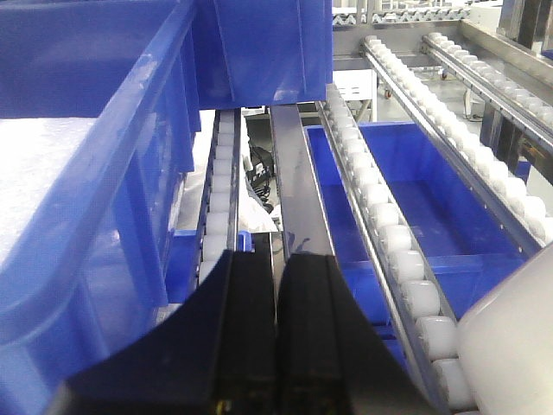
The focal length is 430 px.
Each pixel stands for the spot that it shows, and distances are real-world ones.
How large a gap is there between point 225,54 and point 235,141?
113mm

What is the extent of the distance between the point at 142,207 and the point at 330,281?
0.538 ft

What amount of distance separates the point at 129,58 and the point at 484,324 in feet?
1.415

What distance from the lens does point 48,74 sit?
48.0 cm

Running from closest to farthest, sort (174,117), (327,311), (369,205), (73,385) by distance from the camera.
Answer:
1. (73,385)
2. (327,311)
3. (174,117)
4. (369,205)

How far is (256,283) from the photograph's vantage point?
0.342ft

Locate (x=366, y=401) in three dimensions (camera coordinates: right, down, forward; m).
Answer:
(0.017, 0.035, 0.071)

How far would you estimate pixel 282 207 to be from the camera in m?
0.398

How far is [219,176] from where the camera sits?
499mm

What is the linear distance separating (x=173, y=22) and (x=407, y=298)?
0.301 meters

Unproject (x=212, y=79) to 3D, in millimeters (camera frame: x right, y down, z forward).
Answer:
(-72, -145, 569)

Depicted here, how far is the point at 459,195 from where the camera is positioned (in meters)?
0.915

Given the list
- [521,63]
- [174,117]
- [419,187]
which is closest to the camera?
[174,117]

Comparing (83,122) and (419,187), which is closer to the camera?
(83,122)

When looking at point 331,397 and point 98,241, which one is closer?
point 331,397

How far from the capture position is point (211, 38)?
53.6 centimetres

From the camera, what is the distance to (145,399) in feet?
0.218

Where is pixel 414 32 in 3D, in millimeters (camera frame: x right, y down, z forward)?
(332, -352, 965)

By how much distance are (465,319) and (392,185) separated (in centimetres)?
79.2

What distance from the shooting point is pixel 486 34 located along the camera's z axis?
2.843 feet

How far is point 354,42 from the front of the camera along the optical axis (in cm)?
96.9

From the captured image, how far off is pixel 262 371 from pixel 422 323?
0.261 meters

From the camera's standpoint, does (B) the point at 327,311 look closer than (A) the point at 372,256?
Yes
